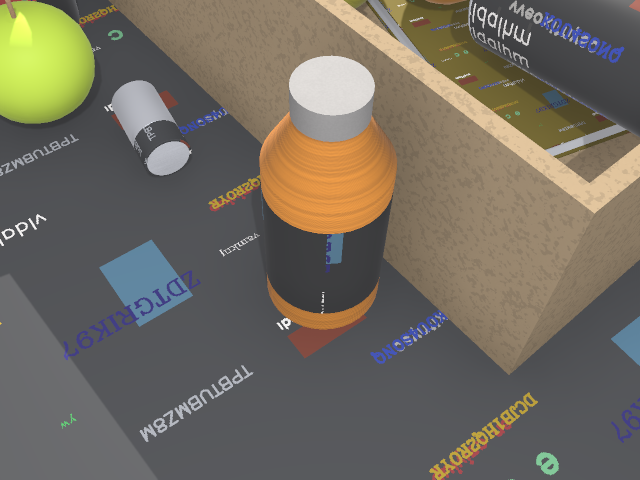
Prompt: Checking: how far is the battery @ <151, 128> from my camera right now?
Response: Somewhere near 385 mm.

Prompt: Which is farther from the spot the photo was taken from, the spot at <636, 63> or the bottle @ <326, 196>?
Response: The spot at <636, 63> is the farther one.

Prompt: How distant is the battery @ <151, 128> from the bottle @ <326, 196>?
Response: 149 mm or so.

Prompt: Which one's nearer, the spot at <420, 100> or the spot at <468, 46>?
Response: The spot at <420, 100> is the nearer one.

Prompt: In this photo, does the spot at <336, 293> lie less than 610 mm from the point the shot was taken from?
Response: yes

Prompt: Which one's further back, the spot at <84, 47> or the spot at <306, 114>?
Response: The more distant is the spot at <84, 47>.

